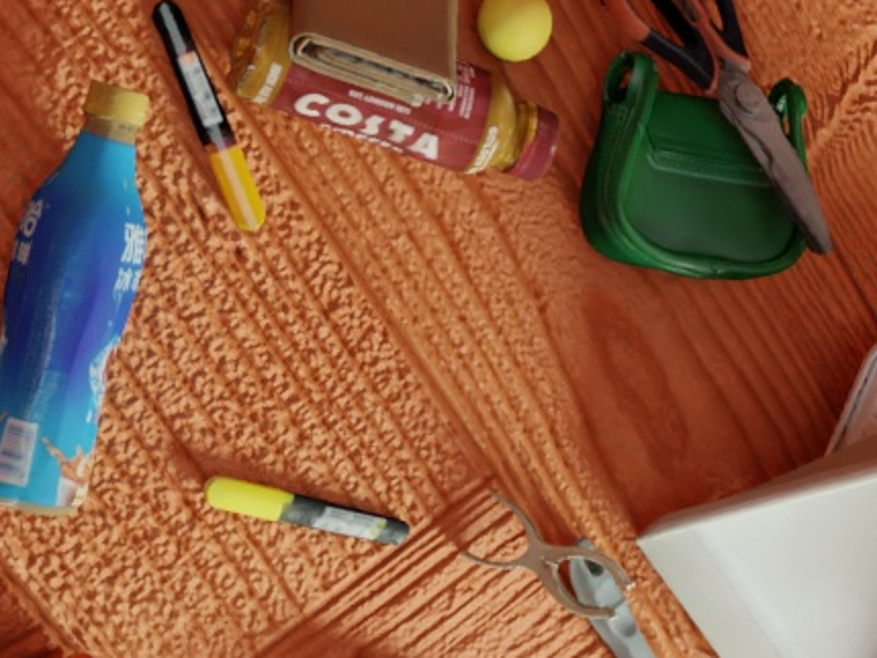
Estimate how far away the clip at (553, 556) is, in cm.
108.7
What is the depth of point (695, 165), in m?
1.023
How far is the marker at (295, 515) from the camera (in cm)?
105.7
